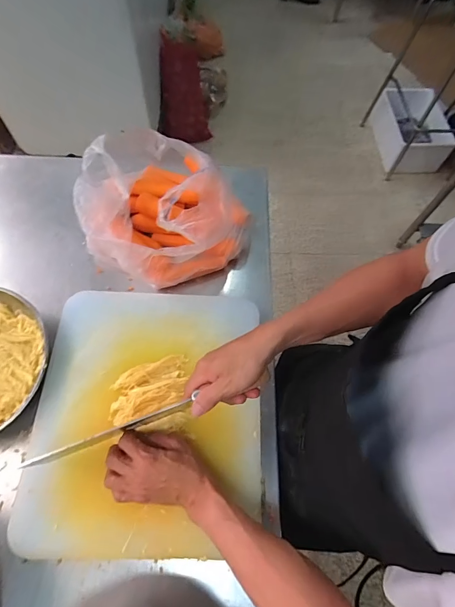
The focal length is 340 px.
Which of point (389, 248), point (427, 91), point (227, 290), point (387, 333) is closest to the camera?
point (387, 333)

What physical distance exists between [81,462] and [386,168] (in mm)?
2181

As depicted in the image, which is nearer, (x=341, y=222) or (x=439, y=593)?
(x=439, y=593)

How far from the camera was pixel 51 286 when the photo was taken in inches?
25.37

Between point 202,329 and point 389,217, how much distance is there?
5.476 feet

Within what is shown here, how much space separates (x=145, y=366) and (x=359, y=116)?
7.163ft

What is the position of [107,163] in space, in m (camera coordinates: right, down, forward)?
(-0.214, -0.251, 0.605)

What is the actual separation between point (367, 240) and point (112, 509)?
5.651 feet

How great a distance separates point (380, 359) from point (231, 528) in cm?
27.2

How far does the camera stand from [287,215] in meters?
1.852

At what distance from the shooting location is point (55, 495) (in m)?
0.458

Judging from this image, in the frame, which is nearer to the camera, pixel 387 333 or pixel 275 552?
pixel 387 333

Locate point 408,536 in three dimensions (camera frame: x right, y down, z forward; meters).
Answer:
(0.127, 0.164, 0.237)

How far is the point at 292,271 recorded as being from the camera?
1706 millimetres

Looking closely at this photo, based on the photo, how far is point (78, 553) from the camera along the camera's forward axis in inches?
17.72

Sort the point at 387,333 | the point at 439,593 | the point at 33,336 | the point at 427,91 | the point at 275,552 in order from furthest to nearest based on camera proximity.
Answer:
the point at 427,91 > the point at 33,336 > the point at 275,552 > the point at 387,333 > the point at 439,593

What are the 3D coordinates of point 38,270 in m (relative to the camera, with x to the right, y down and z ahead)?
(-0.359, -0.064, 0.646)

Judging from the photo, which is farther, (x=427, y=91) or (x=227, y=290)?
(x=427, y=91)

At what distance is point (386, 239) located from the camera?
1.791m

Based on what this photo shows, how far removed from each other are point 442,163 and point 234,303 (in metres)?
1.953

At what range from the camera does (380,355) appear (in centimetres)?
33.3

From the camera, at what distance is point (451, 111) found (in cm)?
196.0

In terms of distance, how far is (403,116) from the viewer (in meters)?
2.062
